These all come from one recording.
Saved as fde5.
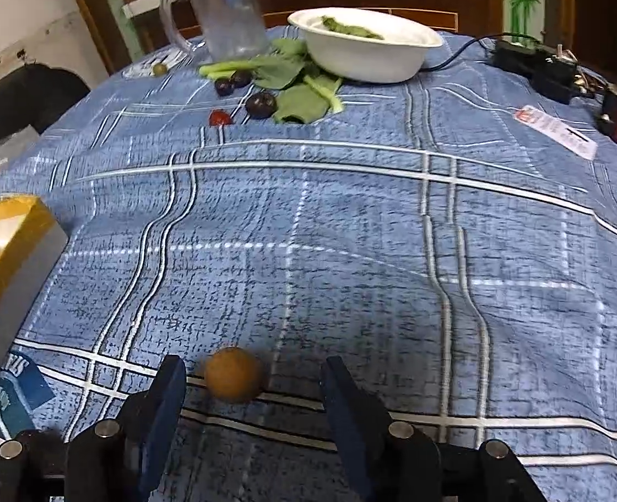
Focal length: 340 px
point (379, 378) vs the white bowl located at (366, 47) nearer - point (379, 378)
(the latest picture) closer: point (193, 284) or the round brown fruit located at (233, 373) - the round brown fruit located at (233, 373)
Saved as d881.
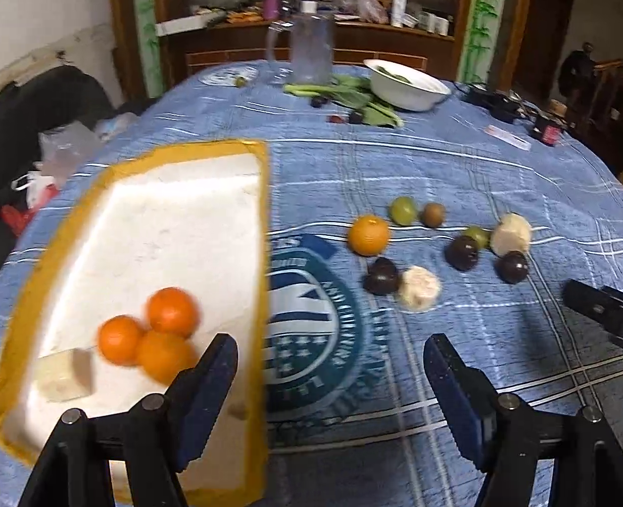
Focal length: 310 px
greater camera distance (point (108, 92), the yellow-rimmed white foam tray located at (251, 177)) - point (108, 92)
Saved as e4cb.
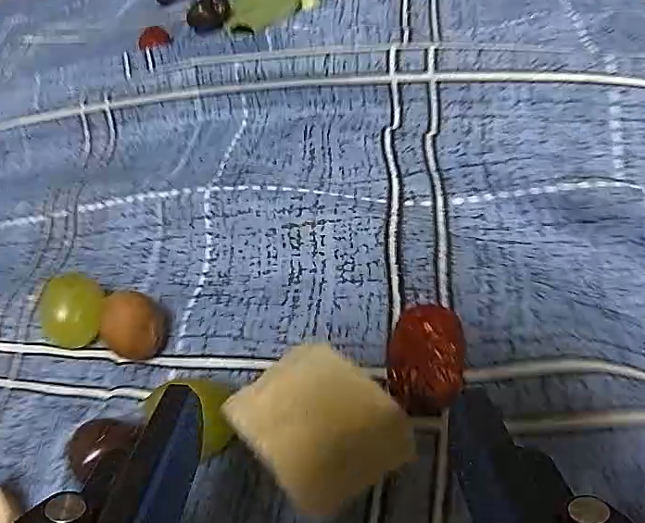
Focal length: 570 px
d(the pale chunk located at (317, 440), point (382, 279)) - 69 mm
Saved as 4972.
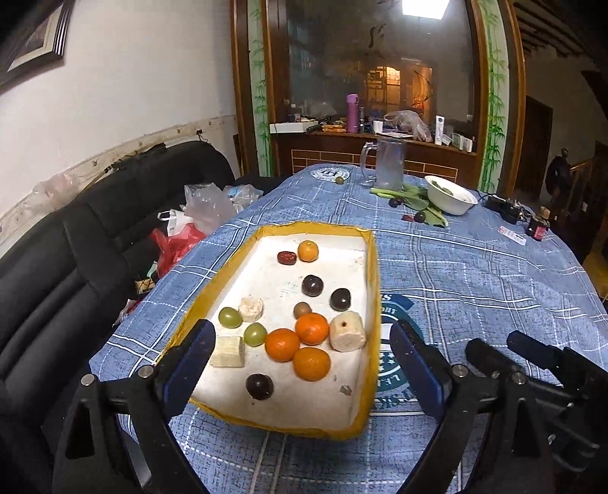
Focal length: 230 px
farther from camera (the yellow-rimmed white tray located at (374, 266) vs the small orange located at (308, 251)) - the small orange
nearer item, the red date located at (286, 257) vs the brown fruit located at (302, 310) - the brown fruit
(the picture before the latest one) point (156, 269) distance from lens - 202 mm
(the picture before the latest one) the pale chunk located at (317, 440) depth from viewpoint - 117 mm
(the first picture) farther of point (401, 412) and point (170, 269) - point (170, 269)
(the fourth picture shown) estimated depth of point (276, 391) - 191 mm
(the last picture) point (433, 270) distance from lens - 323 mm
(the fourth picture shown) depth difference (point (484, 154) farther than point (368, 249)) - 641 mm
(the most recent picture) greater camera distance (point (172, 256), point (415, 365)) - point (172, 256)
